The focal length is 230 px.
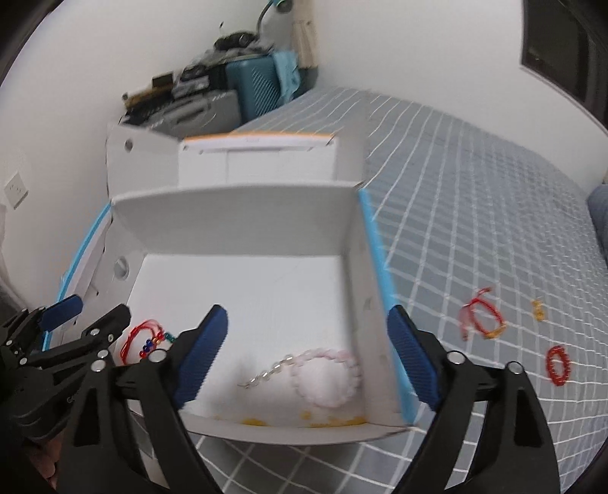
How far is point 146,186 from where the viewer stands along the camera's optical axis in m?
0.318

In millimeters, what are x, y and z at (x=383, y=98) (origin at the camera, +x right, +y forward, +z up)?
(326, 845, 657)

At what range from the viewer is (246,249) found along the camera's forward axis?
312 mm

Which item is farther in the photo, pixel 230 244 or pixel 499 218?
pixel 499 218

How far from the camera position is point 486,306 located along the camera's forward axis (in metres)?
0.264

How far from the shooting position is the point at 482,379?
56mm

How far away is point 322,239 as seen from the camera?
0.300m

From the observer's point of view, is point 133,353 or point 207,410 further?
point 133,353

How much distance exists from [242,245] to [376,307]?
0.656 feet

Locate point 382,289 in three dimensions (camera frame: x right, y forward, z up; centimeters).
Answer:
(5.3, 16.4, -3.1)

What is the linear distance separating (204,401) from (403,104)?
3.664 ft

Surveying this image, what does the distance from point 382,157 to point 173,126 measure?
0.623m

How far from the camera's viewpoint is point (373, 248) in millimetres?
189

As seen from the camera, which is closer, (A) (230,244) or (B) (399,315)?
(B) (399,315)

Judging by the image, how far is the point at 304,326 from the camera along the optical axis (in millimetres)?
260

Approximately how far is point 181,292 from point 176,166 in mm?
296

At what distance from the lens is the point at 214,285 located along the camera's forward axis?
0.291m
